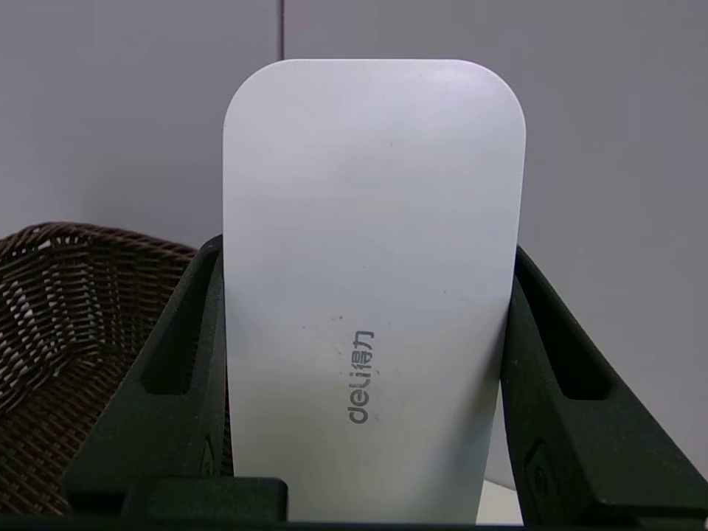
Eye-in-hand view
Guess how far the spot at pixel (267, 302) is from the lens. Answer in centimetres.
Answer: about 11.4 cm
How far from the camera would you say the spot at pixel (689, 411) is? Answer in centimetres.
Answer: about 27.0 cm
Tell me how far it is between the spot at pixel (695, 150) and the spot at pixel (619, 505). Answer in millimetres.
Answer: about 205 mm
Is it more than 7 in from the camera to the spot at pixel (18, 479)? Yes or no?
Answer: yes
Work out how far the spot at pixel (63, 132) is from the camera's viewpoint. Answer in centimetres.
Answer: about 32.6 cm
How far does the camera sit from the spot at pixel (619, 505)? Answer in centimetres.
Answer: about 7.1 cm
